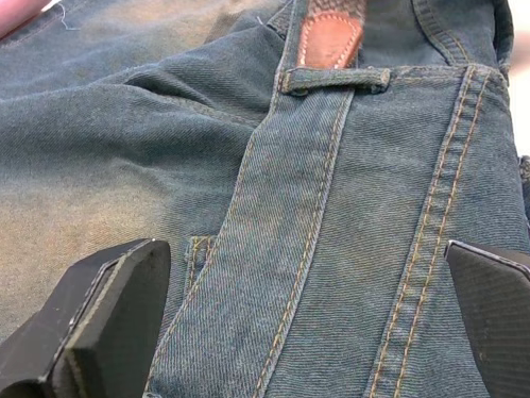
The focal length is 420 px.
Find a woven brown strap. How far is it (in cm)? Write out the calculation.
Location: (331, 37)
Edge pixels: (303, 28), (361, 34)
Size in the image = √((361 − 303)² + (34 − 28)²) = 58 px
Actual size ≈ 2.8 cm
Distance = focal length × actual size / size in the image = 420 × 2.8 / 58 = 20.3 cm
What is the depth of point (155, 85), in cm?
19.4
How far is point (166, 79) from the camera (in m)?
0.194
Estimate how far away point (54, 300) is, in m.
0.067
